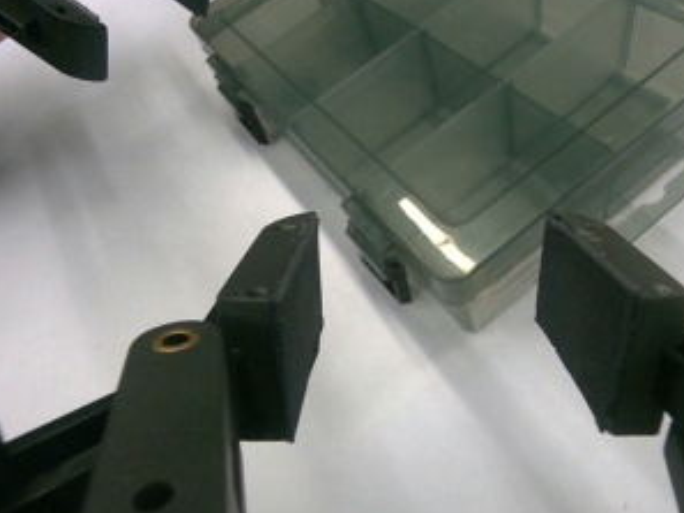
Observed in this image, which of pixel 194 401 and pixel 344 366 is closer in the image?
pixel 194 401

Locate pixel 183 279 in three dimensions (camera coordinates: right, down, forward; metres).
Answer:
(-0.069, 0.010, 0.229)

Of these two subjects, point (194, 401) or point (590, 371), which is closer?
point (194, 401)

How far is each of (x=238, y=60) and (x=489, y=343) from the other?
0.16 metres

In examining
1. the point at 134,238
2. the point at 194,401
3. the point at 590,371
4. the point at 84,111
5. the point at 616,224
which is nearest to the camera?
the point at 194,401

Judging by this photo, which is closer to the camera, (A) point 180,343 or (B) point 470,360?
(A) point 180,343

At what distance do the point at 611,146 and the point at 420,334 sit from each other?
3.44 inches

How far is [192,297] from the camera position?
0.22m

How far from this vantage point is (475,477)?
0.15m

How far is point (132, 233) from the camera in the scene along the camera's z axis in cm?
25.6

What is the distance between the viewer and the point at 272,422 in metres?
0.08

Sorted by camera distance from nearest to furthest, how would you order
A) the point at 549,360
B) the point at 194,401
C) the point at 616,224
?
the point at 194,401 → the point at 616,224 → the point at 549,360

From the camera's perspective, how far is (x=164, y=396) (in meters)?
0.06

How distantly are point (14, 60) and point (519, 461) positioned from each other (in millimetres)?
440

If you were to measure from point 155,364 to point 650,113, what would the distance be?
0.15 metres

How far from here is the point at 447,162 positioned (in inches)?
6.94

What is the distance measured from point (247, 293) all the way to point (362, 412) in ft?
0.35

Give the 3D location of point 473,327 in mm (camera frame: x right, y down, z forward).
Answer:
(45, 24, 166)

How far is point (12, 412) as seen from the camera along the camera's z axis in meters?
0.22

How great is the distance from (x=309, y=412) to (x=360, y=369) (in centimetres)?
2.3

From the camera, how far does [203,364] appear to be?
6.9 cm

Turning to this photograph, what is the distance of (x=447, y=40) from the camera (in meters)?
0.20

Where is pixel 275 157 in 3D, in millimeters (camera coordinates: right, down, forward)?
(-32, -48, 249)
